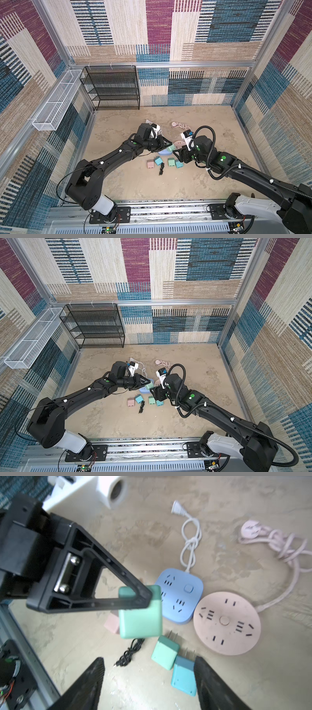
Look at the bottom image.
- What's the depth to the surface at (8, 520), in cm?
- around 7.3 centimetres
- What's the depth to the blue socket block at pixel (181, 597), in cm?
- around 26.2 centimetres
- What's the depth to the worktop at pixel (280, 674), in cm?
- around 20.9 centimetres
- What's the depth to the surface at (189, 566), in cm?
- around 29.9 centimetres
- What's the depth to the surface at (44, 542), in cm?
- around 8.2 centimetres
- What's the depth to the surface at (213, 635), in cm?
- around 22.4 centimetres
